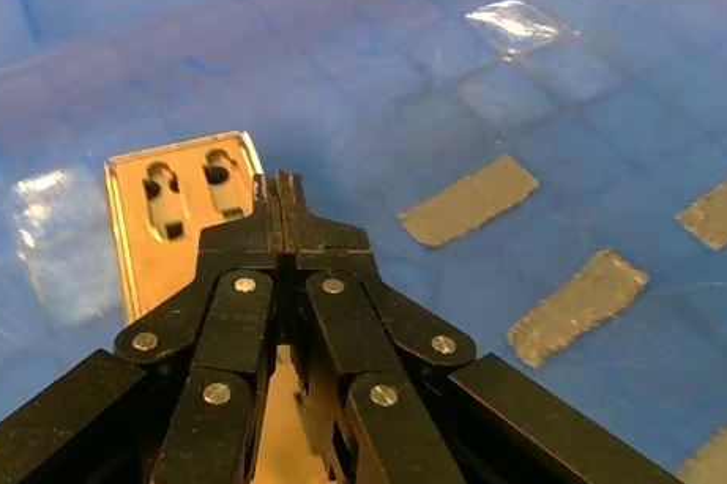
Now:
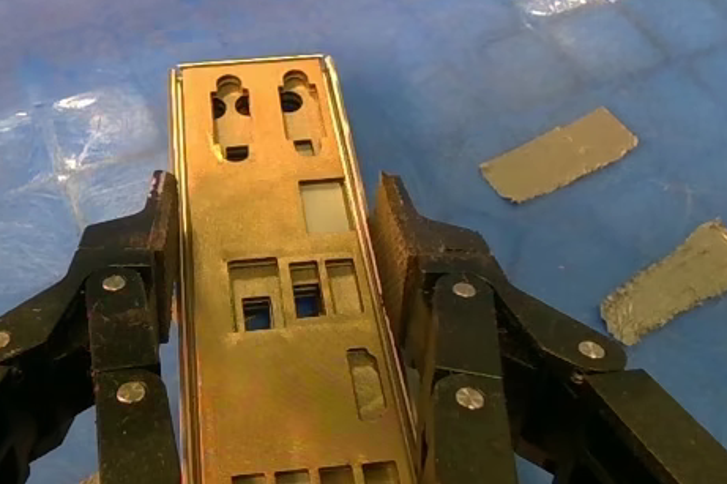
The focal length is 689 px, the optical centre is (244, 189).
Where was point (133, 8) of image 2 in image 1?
[83, 95]
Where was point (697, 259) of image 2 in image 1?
[593, 284]
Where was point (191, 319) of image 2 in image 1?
hidden
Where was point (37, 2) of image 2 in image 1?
out of view
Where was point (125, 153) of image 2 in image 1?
[78, 229]
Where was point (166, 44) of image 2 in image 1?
[114, 125]
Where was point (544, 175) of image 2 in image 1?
[457, 220]
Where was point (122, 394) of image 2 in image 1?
on the gripper
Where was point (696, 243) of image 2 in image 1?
[591, 270]
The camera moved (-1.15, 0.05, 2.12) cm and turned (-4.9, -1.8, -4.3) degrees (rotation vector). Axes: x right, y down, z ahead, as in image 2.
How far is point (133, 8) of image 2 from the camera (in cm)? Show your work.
In image 1: (83, 95)
Lens distortion: small
Corrected for the turn = (83, 95) rotated by (4.9, 1.8, 4.3) degrees = (113, 24)
Disparity in x = 113 - 133 = -20 px
Pixels from centre = 113 - 244 = -131 px
Depth = (focal length × move right - pixels from centre × move ahead) / disparity = (689 × (-1.15) - (-131) × 2.12) / (-20) = (-792.35 - (-277.72)) / (-20) = -514.63 / (-20) = 25.7 cm
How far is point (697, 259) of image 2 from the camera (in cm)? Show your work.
In image 1: (593, 284)
Lens distortion: small
Corrected for the turn = (593, 284) rotated by (4.9, 1.8, 4.3) degrees = (611, 252)
Disparity in x = 611 - 697 = -86 px
Pixels from centre = 611 - 244 = 367 px
Depth = (focal length × move right - pixels from centre × move ahead) / disparity = (689 × (-1.15) - 367 × 2.12) / (-86) = (-792.35 - 778.04) / (-86) = -1570.39 / (-86) = 18.3 cm
